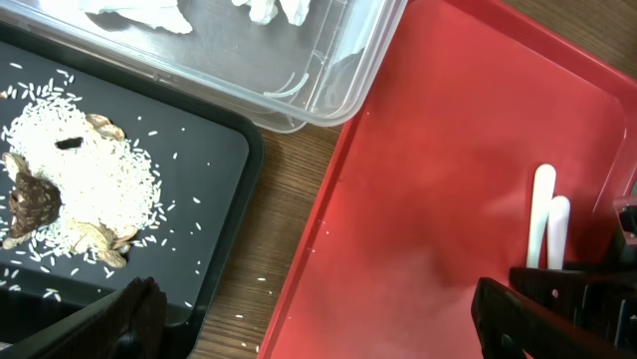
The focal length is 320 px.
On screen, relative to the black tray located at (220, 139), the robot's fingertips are lower.
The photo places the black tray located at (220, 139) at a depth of 24.9 cm.
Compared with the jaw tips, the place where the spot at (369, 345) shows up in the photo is lower.
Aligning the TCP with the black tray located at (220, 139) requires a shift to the left.
